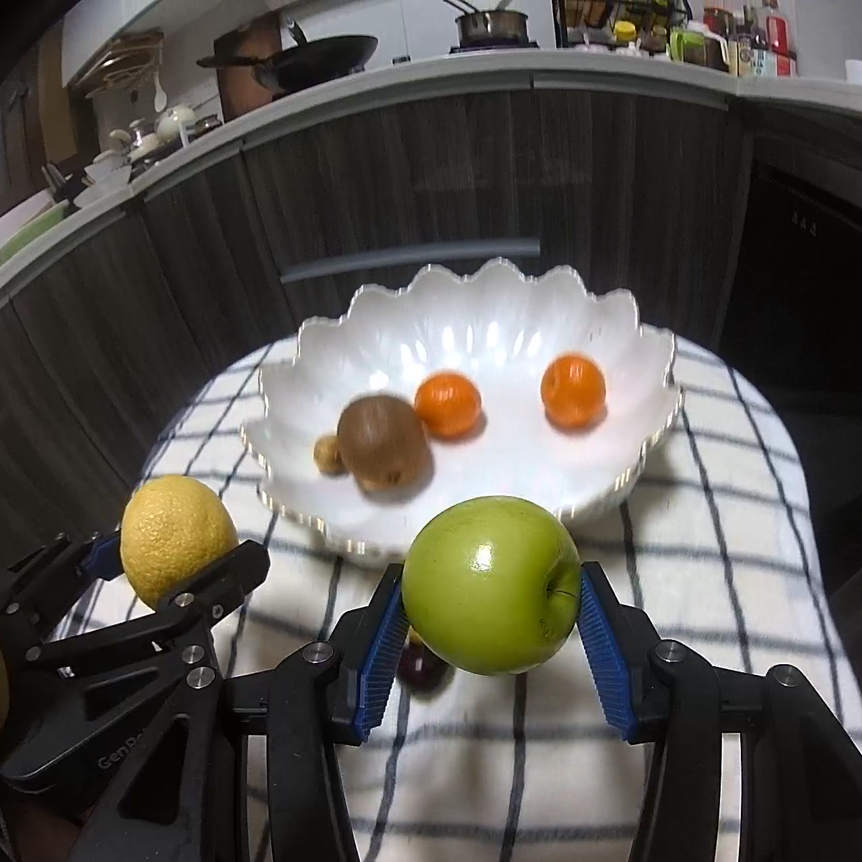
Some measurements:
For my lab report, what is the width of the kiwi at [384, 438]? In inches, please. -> Something like 2 in.
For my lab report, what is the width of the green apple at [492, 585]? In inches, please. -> Something like 2 in.
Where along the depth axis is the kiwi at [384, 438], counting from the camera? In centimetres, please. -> Looks like 24 cm.
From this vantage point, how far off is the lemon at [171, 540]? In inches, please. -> 4 in or so.
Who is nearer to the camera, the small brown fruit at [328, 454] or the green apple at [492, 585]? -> The green apple is nearer the lens.
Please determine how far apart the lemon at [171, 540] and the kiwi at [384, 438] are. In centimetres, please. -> Looks like 14 cm.
